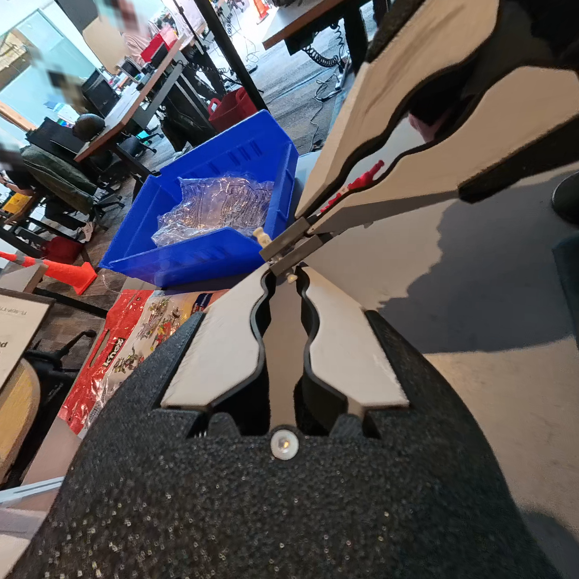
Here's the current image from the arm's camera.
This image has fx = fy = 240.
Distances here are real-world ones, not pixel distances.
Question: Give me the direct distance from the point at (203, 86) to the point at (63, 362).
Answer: about 3.14 m

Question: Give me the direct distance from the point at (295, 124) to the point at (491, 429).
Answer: about 2.34 m

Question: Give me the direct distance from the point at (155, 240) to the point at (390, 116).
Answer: about 0.36 m

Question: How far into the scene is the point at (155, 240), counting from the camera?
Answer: about 0.37 m

